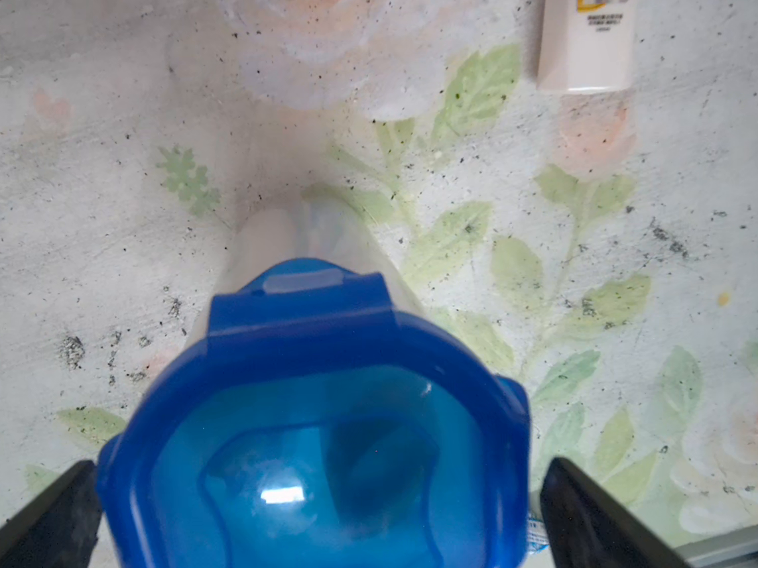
(1) the depth at the blue lid @ column 312, row 472? No need to be exact.
Solution: 0.08 m.
